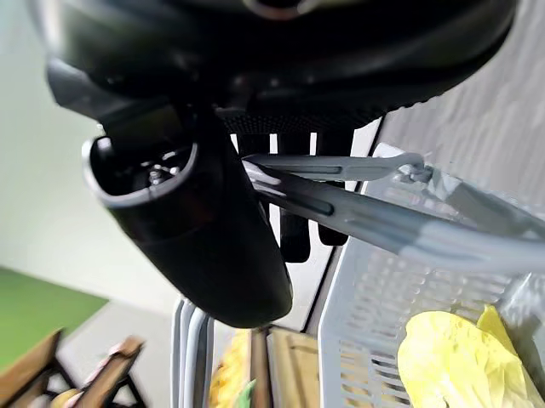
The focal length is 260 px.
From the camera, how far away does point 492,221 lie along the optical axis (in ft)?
0.47

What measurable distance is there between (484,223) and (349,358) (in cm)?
25.6

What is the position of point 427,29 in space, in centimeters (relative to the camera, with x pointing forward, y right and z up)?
(4.3, 2.6, 3.1)

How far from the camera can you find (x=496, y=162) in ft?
2.84

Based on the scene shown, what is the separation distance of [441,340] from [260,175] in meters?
0.29

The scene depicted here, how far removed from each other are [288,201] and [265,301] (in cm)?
3.4

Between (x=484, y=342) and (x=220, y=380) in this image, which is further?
(x=220, y=380)

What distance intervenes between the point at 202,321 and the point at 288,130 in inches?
3.95

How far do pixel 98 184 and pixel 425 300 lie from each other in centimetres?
35.7

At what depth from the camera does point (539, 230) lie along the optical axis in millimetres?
137

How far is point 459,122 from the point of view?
1109mm

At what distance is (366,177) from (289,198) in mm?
50

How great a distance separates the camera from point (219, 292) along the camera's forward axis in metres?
0.07

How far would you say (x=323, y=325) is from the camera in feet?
1.14

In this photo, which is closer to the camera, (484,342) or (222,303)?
(222,303)

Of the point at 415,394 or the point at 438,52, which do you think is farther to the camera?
the point at 415,394

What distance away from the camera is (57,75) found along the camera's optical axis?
0.05m

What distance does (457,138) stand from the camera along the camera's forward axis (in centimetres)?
108.2

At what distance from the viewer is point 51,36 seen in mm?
45

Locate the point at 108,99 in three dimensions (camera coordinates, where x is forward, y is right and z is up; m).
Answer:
(0.053, -0.034, 0.023)

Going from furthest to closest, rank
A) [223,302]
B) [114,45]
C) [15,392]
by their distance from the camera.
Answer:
[15,392] → [223,302] → [114,45]

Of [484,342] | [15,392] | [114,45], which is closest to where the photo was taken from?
[114,45]

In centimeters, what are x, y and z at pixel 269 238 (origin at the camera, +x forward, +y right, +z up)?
(7.4, -0.1, -0.8)
